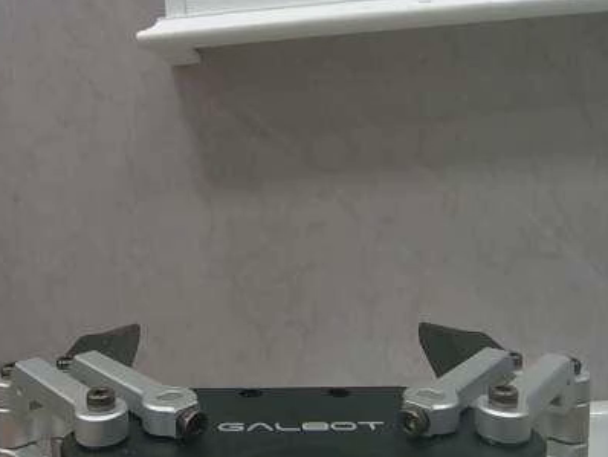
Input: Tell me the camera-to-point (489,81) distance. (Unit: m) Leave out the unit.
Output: 0.589
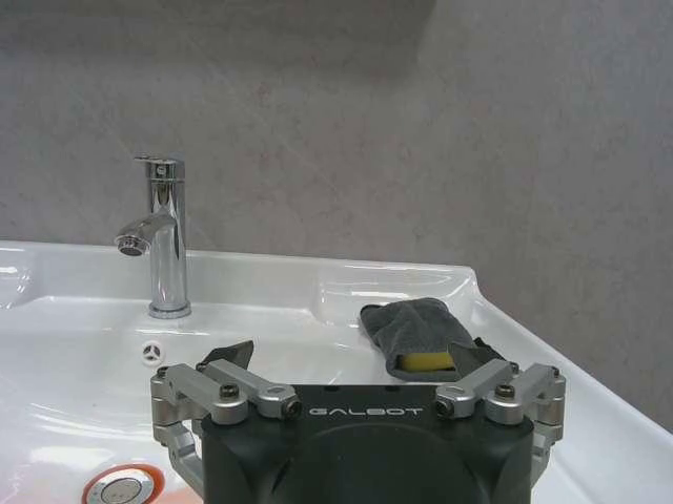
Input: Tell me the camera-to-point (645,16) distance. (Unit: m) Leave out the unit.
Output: 0.545
